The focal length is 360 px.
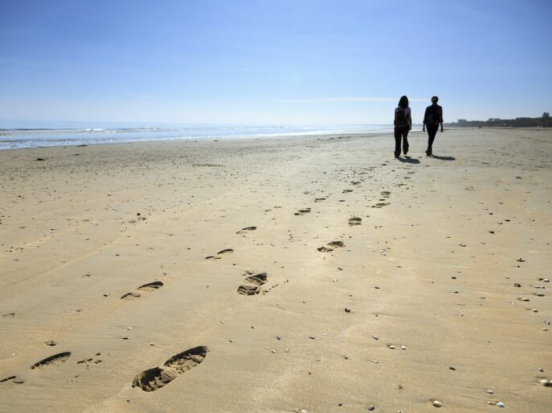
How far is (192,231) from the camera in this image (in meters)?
3.92

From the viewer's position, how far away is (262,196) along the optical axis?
5.68 metres

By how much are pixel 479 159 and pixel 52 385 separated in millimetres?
10140

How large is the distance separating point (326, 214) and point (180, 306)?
2.61 m

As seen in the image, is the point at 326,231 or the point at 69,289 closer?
the point at 69,289

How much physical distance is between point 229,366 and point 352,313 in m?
0.85

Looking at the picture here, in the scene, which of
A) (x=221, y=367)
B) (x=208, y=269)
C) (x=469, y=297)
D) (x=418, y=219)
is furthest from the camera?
(x=418, y=219)

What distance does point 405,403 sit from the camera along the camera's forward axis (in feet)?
4.99

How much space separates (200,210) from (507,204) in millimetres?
4017

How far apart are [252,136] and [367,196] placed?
2773cm

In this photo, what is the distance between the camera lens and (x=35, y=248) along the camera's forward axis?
3.44 metres

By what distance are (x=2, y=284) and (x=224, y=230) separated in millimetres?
1982

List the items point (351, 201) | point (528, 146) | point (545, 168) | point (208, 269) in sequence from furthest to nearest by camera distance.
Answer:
point (528, 146)
point (545, 168)
point (351, 201)
point (208, 269)

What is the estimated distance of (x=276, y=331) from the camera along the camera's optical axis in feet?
6.74

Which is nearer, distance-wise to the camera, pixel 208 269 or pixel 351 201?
pixel 208 269

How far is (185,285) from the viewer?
2663mm

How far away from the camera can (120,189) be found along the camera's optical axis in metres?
6.40

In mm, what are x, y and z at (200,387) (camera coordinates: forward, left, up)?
(1625, 337, -813)

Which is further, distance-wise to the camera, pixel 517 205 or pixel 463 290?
pixel 517 205

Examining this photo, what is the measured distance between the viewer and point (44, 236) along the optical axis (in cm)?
376

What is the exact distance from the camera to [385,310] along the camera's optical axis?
226cm

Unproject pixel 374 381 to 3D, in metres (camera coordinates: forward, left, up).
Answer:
(1.65, -0.44, -0.79)

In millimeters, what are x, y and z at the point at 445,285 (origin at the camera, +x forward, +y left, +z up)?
(2583, -1194, -555)
